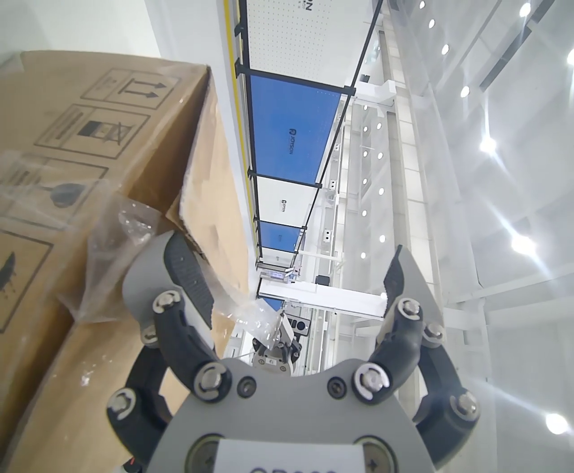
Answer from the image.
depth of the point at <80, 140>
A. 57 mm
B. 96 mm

B

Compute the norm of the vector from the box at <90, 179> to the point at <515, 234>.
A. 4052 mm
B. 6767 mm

B

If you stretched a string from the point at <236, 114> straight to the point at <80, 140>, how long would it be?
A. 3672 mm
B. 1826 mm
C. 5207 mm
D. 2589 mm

D

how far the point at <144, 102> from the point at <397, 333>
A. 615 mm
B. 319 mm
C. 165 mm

C

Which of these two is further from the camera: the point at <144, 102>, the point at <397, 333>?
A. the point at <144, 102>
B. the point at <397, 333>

A

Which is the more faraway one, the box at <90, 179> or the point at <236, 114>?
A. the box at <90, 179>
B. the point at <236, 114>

B

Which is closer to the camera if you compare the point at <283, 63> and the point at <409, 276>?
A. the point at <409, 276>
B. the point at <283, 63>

A

